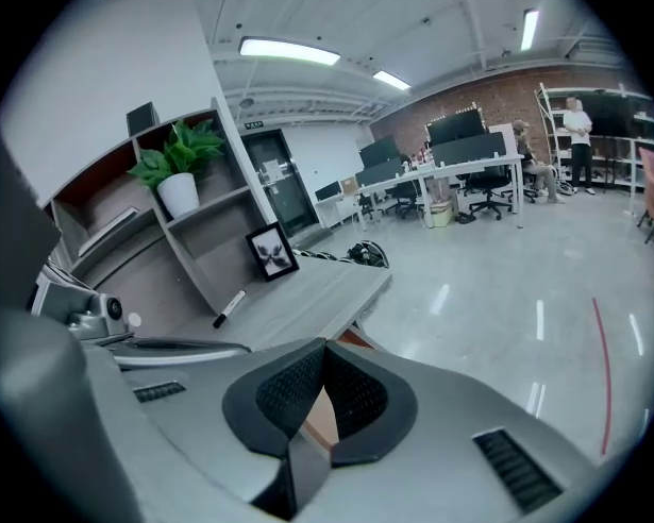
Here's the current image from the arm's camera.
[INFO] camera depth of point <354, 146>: 377 centimeters.
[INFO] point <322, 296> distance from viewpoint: 30 centimeters.
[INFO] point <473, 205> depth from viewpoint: 180 centimeters.
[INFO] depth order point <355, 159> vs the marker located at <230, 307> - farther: Point <355, 159>.
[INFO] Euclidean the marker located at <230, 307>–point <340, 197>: 275 centimeters.
